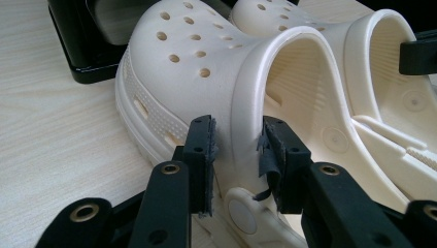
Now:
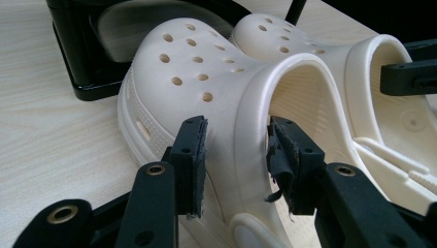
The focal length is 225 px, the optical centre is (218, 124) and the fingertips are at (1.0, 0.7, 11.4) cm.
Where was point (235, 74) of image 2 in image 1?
[233, 50]
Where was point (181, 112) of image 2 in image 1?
[179, 87]
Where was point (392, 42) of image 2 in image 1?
[394, 18]
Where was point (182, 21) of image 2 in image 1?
[180, 0]
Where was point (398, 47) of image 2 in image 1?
[401, 22]
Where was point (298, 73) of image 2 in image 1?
[297, 49]
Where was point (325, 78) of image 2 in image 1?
[324, 52]
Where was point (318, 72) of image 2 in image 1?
[318, 47]
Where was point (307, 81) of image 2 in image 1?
[306, 57]
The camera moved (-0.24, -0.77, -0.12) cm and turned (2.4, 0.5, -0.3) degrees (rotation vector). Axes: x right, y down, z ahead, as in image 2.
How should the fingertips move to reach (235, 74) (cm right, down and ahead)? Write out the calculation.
Same point in image 1: (233, 50)
Lens distortion: small
Corrected for the turn = (233, 50) rotated by (-2.4, -0.5, 0.3) degrees = (231, 60)
Parallax in y = 60 - 74 = -14 px
Pixels from centre = 60 - 124 = -64 px
Depth = (focal length * move down - pixels from centre * move ahead) / parallax = (225 * (-0.77) - (-64) * (-0.12)) / (-14) = (-173.25 - 7.68) / (-14) = -180.93 / (-14) = 12.9 cm
Right of the camera = (x - centre x) * depth / focal length = (235 - 218) * 12.9 / 225 = 1.0 cm
Down from the camera = (y - centre y) * depth / focal length = (74 - 124) * 12.9 / 225 = -2.9 cm
Offset = (right, down, depth) - fingertips = (1.0, -2.9, 12.9) - (1.0, 0.7, 11.4) = (0.0, -3.6, 1.5) cm
If I closed now, would that point be between the fingertips? no
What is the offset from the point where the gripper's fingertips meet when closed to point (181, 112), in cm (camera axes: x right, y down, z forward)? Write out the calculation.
Same point in image 1: (179, 87)
Lens distortion: small
Corrected for the turn = (179, 87) rotated by (-2.4, -0.5, 0.3) degrees = (177, 96)
Parallax in y = 96 - 112 = -16 px
Pixels from centre = 96 - 124 = -28 px
Depth = (focal length * move down - pixels from centre * move ahead) / parallax = (225 * (-0.77) - (-28) * (-0.12)) / (-16) = (-173.25 - 3.36) / (-16) = -176.61 / (-16) = 11.0 cm
Right of the camera = (x - centre x) * depth / focal length = (181 - 218) * 11.0 / 225 = -1.8 cm
Down from the camera = (y - centre y) * depth / focal length = (112 - 124) * 11.0 / 225 = -0.6 cm
Offset = (right, down, depth) - fingertips = (-1.8, -0.6, 11.0) - (1.0, 0.7, 11.4) = (-2.8, -1.3, -0.4) cm
If I closed now, would that point be between the fingertips? maybe
